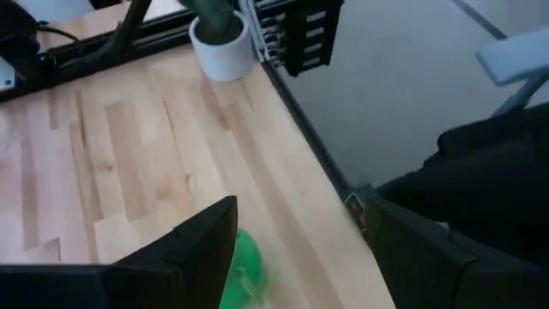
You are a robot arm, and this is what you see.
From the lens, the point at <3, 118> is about 45.1 cm away.
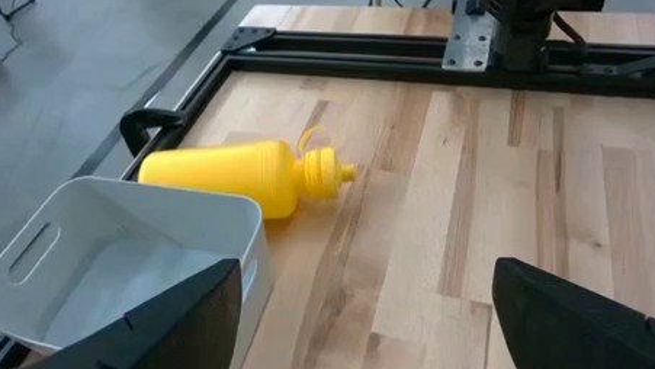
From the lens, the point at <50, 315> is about 39.7 cm away.
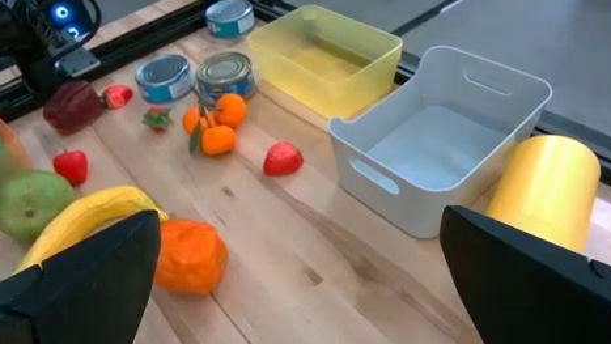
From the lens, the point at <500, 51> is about 217.5 cm away.
